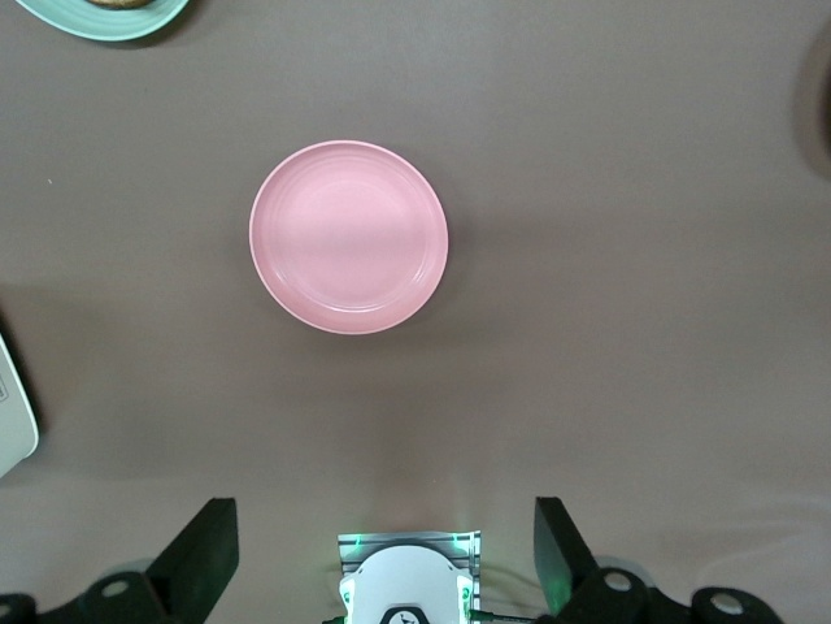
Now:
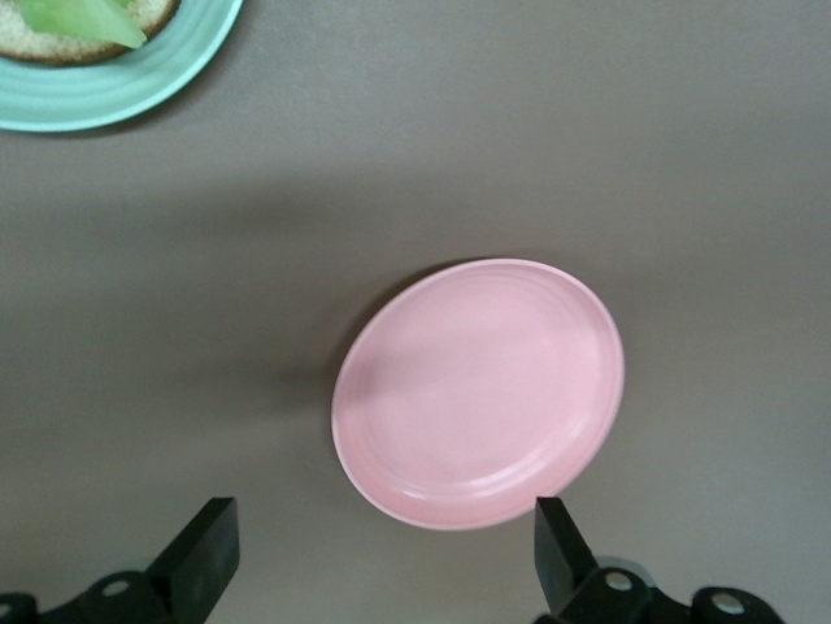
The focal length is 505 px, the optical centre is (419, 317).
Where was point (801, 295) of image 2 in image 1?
[611, 205]
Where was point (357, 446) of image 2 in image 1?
[269, 257]
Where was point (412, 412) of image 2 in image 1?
[308, 244]
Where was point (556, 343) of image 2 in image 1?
[406, 211]
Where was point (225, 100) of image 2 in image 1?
[198, 32]
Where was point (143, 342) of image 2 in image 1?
[151, 171]
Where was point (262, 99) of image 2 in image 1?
[219, 32]
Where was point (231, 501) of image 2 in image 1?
on the gripper
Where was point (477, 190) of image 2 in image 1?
[347, 98]
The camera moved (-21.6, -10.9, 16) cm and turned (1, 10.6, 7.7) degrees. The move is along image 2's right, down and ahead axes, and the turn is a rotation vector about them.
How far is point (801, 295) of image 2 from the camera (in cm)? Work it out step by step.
Same point in image 1: (611, 205)
Lens distortion: small
With the camera's turn undone = (611, 205) rotated by (-1, -10.6, -7.7) degrees = (495, 202)
Parallax in x = 495 − 801 = -306 px
Pixels from centre = 495 − 419 = 76 px
Depth = (focal length × move right − pixels from centre × move ahead) ÷ parallax = (505 × (-21.6) − 76 × 16) ÷ (-306) = (-10908 − 1216) ÷ (-306) = -12124 ÷ (-306) = 39.6 cm
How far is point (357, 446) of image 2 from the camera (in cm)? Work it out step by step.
Same point in image 1: (269, 257)
Lens distortion: small
With the camera's turn undone = (269, 257) rotated by (-1, -10.6, -7.7) degrees = (154, 290)
Parallax in x = 154 − 357 = -203 px
Pixels from centre = 154 − 419 = -265 px
Depth = (focal length × move right − pixels from centre × move ahead) ÷ parallax = (505 × (-21.6) − (-265) × 16) ÷ (-203) = (-10908 − (-4240)) ÷ (-203) = -6668 ÷ (-203) = 32.8 cm
